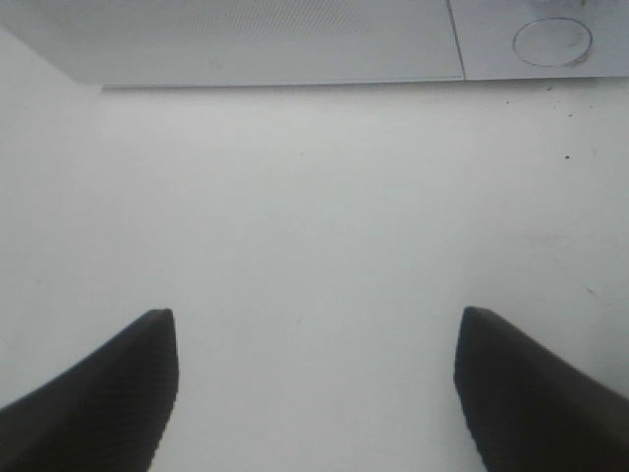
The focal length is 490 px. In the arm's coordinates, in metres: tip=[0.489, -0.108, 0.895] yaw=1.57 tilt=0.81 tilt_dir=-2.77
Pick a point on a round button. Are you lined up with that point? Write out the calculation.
Round button: pixel (552, 41)
Going straight down, the gripper lands at: (416, 380)
Error right in the picture: about 0.089 m
Error up in the picture: about 0.161 m
Picture right, in the arm's axes = (cos(yaw), sin(yaw)) = (cos(1.57), sin(1.57)) = (0.001, 1.000)
Picture up, in the arm's axes = (-sin(yaw), cos(yaw)) = (-1.000, 0.001)
Move = error right * picture right + error up * picture up = 0.089 * (0.001, 1.000) + 0.161 * (-1.000, 0.001) = (-0.161, 0.089) m
Target = tip + move = (0.489, -0.108) + (-0.161, 0.089) = (0.328, -0.019) m
Length of the move = sqrt((-0.161)^2 + 0.089^2) = 0.184 m
Lined up (within 0.02 m)? 0.184 >= 0.02, so no
